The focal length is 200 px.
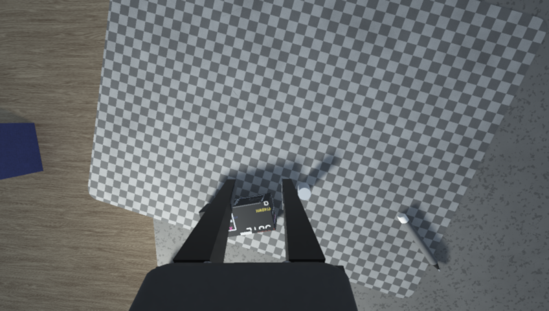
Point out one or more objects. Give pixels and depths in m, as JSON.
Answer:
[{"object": "pen", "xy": [418, 240], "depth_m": 0.256}, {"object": "cap", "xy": [303, 191], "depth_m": 0.244}, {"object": "box", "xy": [250, 215], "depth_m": 0.251}]

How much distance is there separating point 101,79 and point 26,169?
5.049ft

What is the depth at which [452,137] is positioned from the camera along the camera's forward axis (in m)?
0.241

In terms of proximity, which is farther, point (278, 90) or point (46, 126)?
point (46, 126)

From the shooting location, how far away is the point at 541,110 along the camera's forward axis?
22.8 centimetres

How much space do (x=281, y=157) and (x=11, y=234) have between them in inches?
85.66

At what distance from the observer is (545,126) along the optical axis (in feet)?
0.758

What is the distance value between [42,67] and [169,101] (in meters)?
1.539

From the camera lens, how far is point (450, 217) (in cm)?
25.8

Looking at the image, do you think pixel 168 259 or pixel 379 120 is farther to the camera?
pixel 168 259

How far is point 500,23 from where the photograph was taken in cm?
21.7

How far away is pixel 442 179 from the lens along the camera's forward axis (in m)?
0.250

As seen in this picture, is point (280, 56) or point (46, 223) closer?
point (280, 56)

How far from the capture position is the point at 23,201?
132.5 centimetres

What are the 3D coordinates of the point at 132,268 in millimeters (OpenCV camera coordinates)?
(-936, 744, 1344)

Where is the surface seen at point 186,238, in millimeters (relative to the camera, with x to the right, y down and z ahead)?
(-128, 120, 296)

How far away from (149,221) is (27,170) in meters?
0.745

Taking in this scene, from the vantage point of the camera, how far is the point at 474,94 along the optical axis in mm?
231
